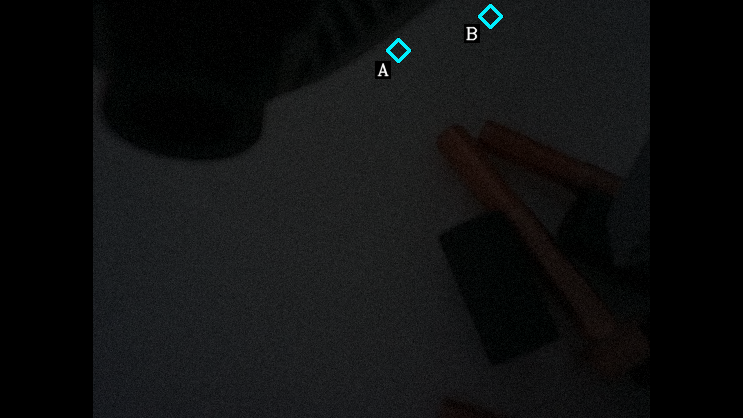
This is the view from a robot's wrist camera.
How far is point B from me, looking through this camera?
~0.19 m
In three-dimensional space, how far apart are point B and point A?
~0.05 m
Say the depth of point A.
~0.20 m
